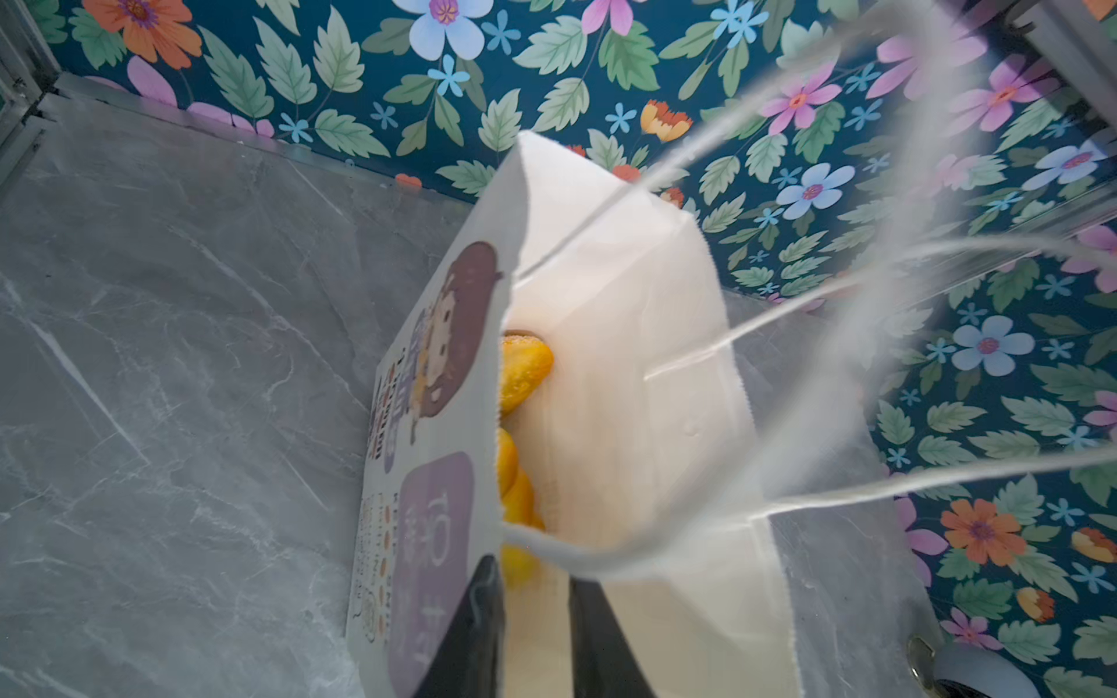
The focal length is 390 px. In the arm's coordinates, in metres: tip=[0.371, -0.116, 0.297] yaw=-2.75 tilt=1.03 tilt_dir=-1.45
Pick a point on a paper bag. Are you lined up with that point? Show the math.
Paper bag: pixel (641, 272)
Going straight down, the gripper lands at: (391, 583)
Gap right in the picture ~ 0.071 m
Gap up in the picture ~ 0.129 m
Picture right, in the arm's axes = (cos(yaw), sin(yaw)) = (cos(-2.75), sin(-2.75)) = (-0.924, -0.382)
Picture up, in the arm's axes = (-sin(yaw), cos(yaw)) = (0.382, -0.924)
Move = gap right * picture right + gap up * picture up = 0.071 * (-0.924, -0.382) + 0.129 * (0.382, -0.924) = (-0.016, -0.146) m
Goal = tip + move = (0.371, -0.116) + (-0.016, -0.146) = (0.355, -0.262) m
Length of the move = sqrt((-0.016)**2 + (-0.146)**2) = 0.147 m
Lined up (within 0.02 m)? 0.147 >= 0.02, so no
